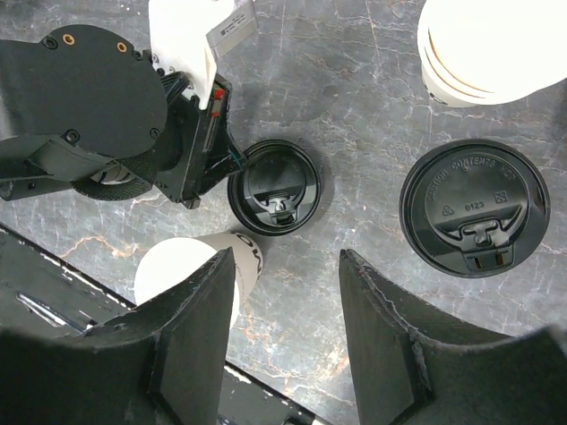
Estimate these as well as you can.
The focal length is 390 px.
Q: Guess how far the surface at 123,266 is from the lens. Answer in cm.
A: 44.0 centimeters.
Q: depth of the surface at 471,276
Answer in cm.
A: 24.3 centimeters.
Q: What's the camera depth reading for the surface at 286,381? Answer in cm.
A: 40.9 centimeters.
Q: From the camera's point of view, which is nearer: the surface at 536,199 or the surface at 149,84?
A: The surface at 149,84.
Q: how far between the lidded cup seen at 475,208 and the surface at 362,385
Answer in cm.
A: 17.1 centimeters.
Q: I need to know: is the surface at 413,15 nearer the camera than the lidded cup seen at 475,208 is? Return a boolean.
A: False
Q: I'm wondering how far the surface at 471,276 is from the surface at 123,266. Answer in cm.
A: 36.1 centimeters.
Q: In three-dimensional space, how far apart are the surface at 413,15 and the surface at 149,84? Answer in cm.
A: 26.6 centimeters.
